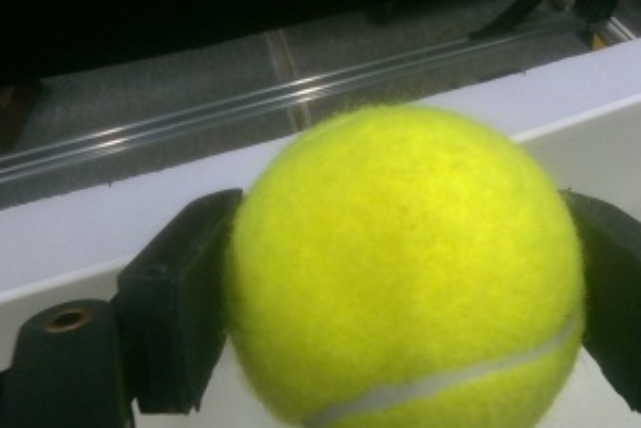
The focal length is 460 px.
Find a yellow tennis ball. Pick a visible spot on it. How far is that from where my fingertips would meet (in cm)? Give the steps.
Where the fingertips would meet: pixel (391, 222), depth ≈ 11.2 cm
Yellow tennis ball: pixel (403, 282), depth ≈ 6.7 cm
Forward = object depth − fingertip depth = 6.7 − 11.2 = -4.5 cm
Right of the fingertips ≈ -0.2 cm
Down from the fingertips ≈ 0.5 cm
Total distance = √(forward² + right² + down²) = √((-4.5)² + (-0.2)² + 0.5²) = 4.5 cm
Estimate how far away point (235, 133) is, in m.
1.141
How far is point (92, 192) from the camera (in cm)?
23.3
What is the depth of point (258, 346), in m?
0.075
